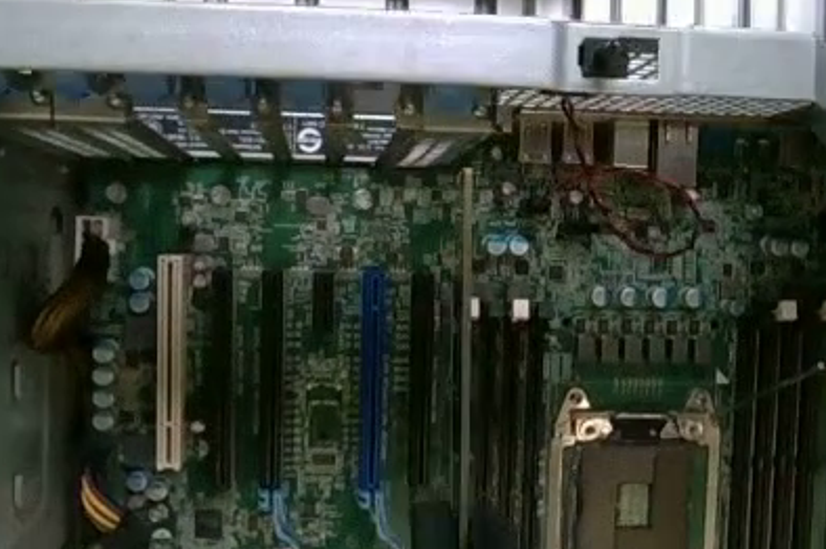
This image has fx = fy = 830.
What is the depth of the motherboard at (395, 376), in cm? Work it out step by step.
Physical span ≈ 27.6 cm
Edge pixels: (89, 389), (734, 363)
Apparent span = √((734 − 89)² + (389 − 363)²) = 646 px
Depth = focal length × physical span ÷ apparent span = 830 × 27.6 ÷ 646 = 35.5 cm
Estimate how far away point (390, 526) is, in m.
0.351
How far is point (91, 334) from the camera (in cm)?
33.7
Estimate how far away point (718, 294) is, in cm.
36.0
